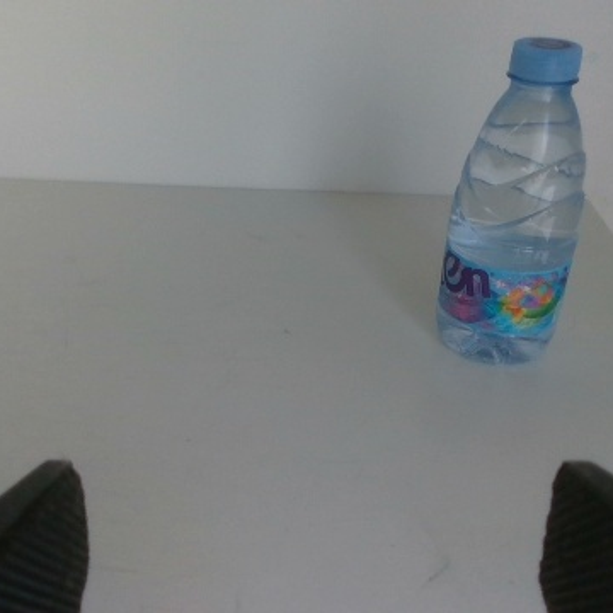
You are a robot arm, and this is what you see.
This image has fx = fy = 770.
(1) After the wrist spins the camera 180 degrees about its viewing axis, where does the bottle at [520, 198] appear, left or right?
Solution: Left
(2) In the camera image, if the gripper moves a little to the left, is it moving away from or toward the blue cap at [545, 58]?
Solution: Away from
(3) If a loop walks image rows from top to bottom, which of the blue cap at [545, 58] or the bottle at [520, 198] does it hit last?
Solution: The bottle
